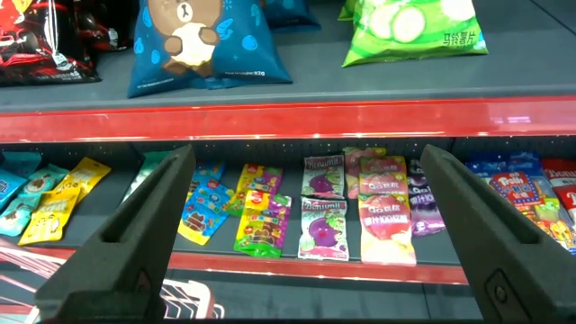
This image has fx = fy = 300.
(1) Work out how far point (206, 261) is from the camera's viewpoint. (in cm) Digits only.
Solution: 66.6
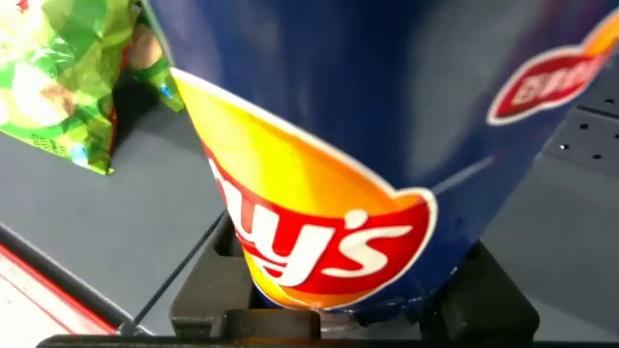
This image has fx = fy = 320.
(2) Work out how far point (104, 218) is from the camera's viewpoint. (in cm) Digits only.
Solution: 26.0
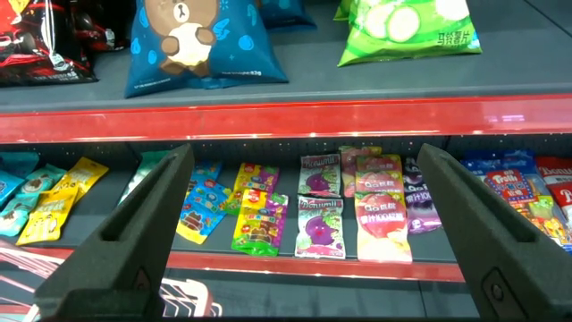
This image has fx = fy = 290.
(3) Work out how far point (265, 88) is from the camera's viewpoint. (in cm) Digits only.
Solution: 35.3
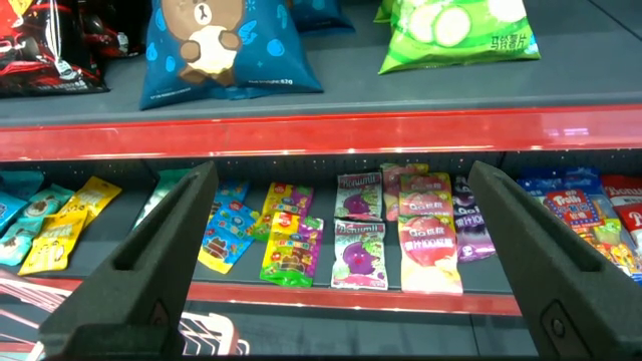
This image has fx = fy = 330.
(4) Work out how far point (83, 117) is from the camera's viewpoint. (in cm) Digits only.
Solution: 39.0
